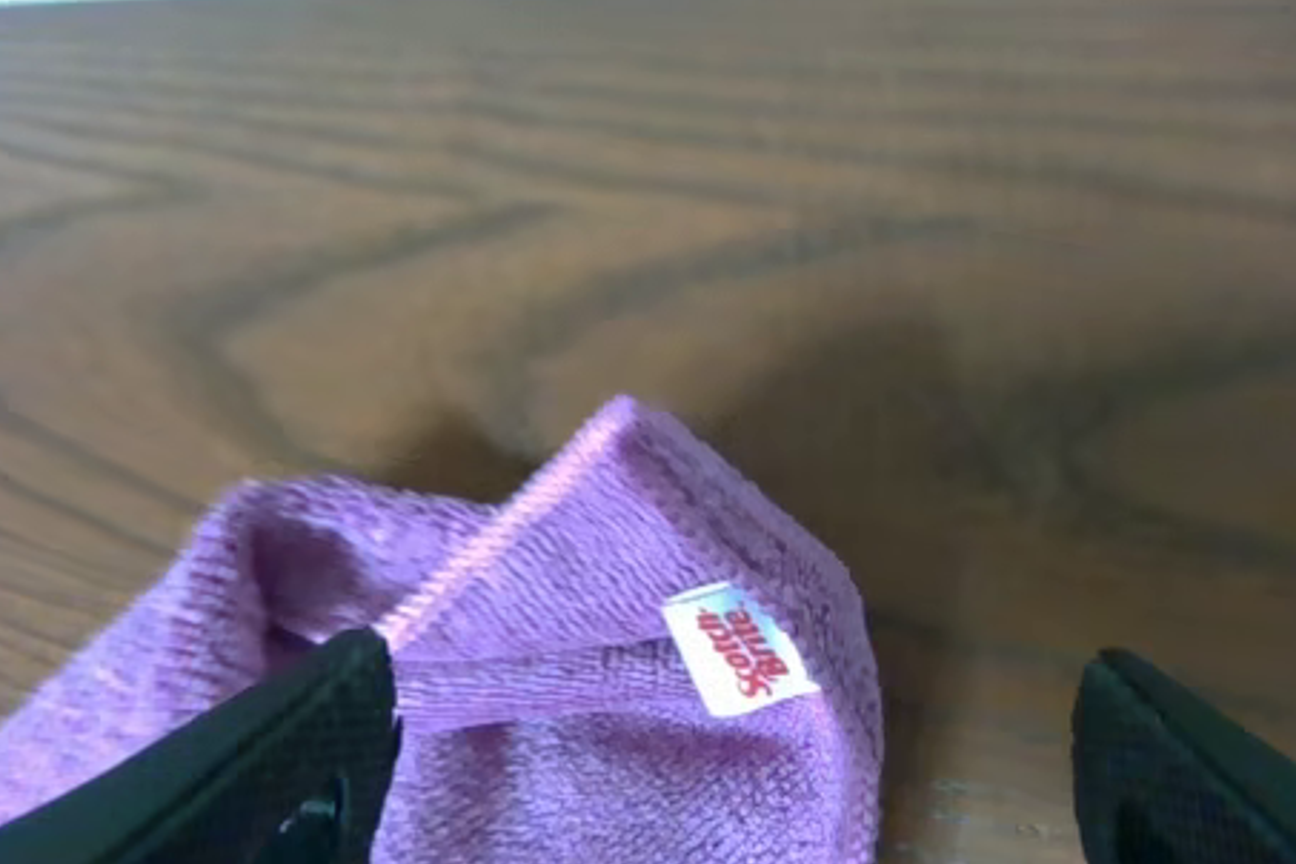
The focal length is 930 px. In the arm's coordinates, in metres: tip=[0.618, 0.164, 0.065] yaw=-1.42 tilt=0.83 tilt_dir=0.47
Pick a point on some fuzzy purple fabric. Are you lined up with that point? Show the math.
Fuzzy purple fabric: pixel (579, 782)
Spot straight below the gripper: (827, 714)
Offset right in the image: about -0.049 m
Offset up in the image: about -0.012 m
Image right, in the arm's axes = (cos(yaw), sin(yaw)) = (cos(-1.42), sin(-1.42)) = (0.150, -0.989)
Image up, in the arm's axes = (-sin(yaw), cos(yaw)) = (0.989, 0.150)
Move = offset right * image right + offset up * image up = -0.049 * (0.150, -0.989) + (-0.012) * (0.989, 0.150) = (-0.019, 0.047) m
New position = tip + move = (0.618, 0.164) + (-0.019, 0.047) = (0.599, 0.211) m
Length of the move = sqrt((-0.019)^2 + 0.047^2) = 0.051 m
Lined up (within 0.02 m)? 0.051 >= 0.02, so no
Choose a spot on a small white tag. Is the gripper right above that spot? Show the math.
Small white tag: pixel (745, 662)
Spot straight below the gripper: (827, 714)
Offset right in the image: about -0.014 m
Offset up in the image: about 0.007 m
Image right, in the arm's axes = (cos(yaw), sin(yaw)) = (cos(-1.42), sin(-1.42)) = (0.150, -0.989)
Image up, in the arm's axes = (-sin(yaw), cos(yaw)) = (0.989, 0.150)
Move = offset right * image right + offset up * image up = -0.014 * (0.150, -0.989) + 0.007 * (0.989, 0.150) = (0.005, 0.015) m
New position = tip + move = (0.618, 0.164) + (0.005, 0.015) = (0.623, 0.179) m
Length of the move = sqrt(0.005^2 + 0.015^2) = 0.016 m
Lined up (within 0.02 m)? 0.016 < 0.02, so yes
